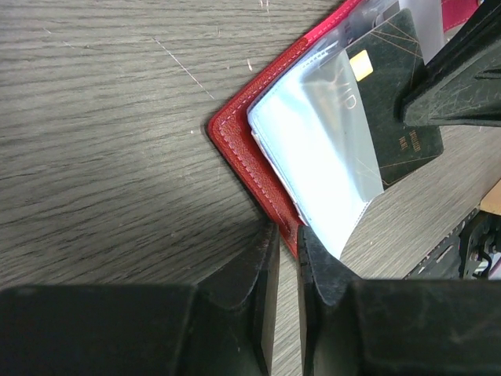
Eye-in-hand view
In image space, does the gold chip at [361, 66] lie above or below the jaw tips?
Above.
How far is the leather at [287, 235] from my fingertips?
0.004 m.
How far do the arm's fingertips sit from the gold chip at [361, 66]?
0.078 m.
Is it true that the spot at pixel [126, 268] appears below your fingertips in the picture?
Yes.
